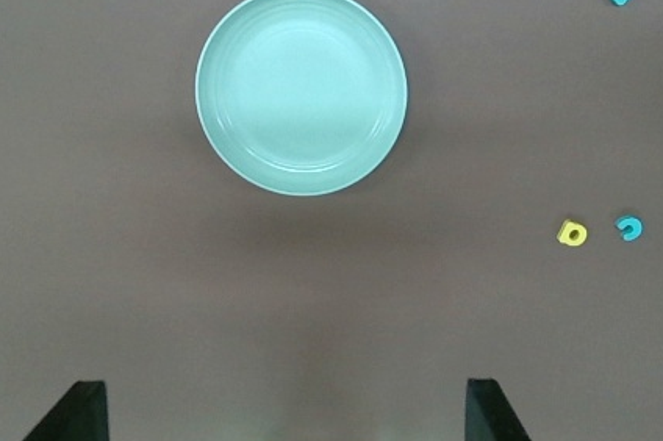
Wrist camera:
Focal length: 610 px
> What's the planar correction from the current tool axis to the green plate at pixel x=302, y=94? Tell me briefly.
Move 1.4 centimeters to the left and 9.1 centimeters up.
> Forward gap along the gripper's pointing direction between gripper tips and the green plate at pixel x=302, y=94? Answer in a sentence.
Moving straight along its axis, the tool tip reaches the level of the green plate at pixel x=302, y=94 after 43.3 centimeters.
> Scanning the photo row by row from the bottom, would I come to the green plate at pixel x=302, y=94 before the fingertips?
No.
